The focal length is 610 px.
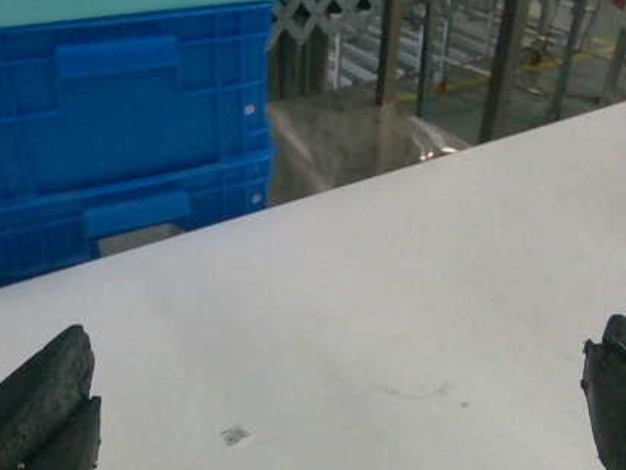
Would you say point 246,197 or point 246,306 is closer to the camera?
point 246,306

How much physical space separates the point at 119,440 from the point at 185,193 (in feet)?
0.945

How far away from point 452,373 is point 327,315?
0.113m

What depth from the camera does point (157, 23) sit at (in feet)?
1.729

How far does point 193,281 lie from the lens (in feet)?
1.779

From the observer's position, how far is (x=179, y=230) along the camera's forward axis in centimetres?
64.7

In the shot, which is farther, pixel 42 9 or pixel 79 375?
pixel 42 9

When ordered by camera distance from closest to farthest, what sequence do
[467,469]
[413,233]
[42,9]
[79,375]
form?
1. [79,375]
2. [467,469]
3. [42,9]
4. [413,233]

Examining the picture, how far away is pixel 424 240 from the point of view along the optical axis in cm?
61.2

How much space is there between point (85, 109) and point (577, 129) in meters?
0.673

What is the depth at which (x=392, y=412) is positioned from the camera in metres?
0.419

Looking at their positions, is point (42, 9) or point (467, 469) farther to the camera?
point (42, 9)

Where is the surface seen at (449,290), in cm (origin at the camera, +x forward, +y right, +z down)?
(54.5, 12.1, 4.9)

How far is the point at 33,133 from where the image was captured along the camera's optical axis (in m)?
0.526

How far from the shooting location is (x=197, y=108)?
0.593 m

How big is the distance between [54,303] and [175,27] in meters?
0.266

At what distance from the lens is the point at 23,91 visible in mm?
504

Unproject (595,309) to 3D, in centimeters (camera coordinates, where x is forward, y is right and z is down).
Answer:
(52.9, 24.3, 6.4)

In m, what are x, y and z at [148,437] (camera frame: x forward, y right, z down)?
(0.394, -0.107, 0.132)

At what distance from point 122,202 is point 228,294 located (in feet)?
0.524

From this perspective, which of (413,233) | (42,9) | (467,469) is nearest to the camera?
(467,469)

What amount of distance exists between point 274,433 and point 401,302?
177mm

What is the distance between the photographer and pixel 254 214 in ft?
2.119
